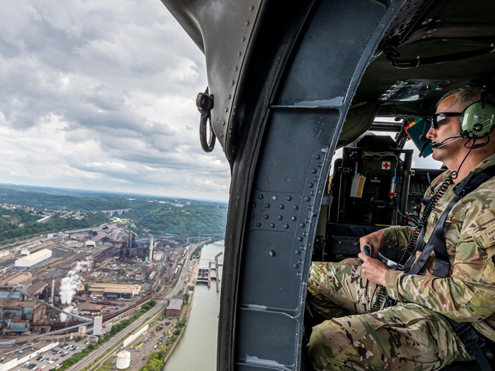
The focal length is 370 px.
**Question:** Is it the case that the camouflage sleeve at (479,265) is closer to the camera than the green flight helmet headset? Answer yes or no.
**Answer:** Yes.

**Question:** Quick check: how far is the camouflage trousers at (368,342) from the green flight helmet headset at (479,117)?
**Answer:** ~0.812 m

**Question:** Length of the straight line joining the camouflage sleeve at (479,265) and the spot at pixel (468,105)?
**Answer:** Around 0.552 m.

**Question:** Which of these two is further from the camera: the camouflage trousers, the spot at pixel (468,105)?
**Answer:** That would be the spot at pixel (468,105).

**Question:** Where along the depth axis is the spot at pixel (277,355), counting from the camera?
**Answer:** It's 0.943 m away.

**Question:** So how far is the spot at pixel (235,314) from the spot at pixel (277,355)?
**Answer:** About 0.148 m, straight-line.

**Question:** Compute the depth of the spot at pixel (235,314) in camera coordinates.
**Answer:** The depth is 0.957 m.

